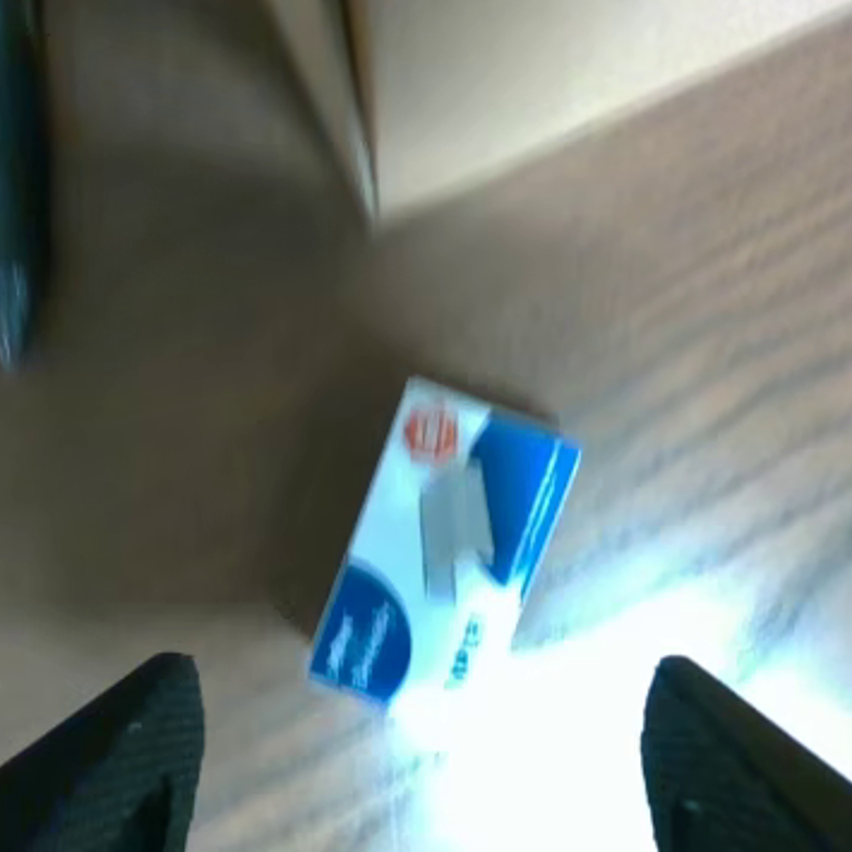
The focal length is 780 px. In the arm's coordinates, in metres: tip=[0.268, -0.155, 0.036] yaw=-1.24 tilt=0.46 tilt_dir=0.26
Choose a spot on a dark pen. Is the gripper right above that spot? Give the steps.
Dark pen: at (3, 183)
Spot straight below the gripper: (403, 627)
Error right in the image ≈ -0.068 m
Error up in the image ≈ 0.073 m
Image right, in the arm's axes = (cos(yaw), sin(yaw)) = (cos(-1.24), sin(-1.24)) = (0.325, -0.946)
Image up, in the arm's axes = (-sin(yaw), cos(yaw)) = (0.946, 0.325)
Move = error right * image right + error up * image up = -0.068 * (0.325, -0.946) + 0.073 * (0.946, 0.325) = (0.047, 0.088) m
New position = tip + move = (0.268, -0.155) + (0.047, 0.088) = (0.315, -0.067) m
Distance to move = sqrt(0.047^2 + 0.088^2) = 0.100 m
Lined up (within 0.02 m)? 0.100 >= 0.02, so no
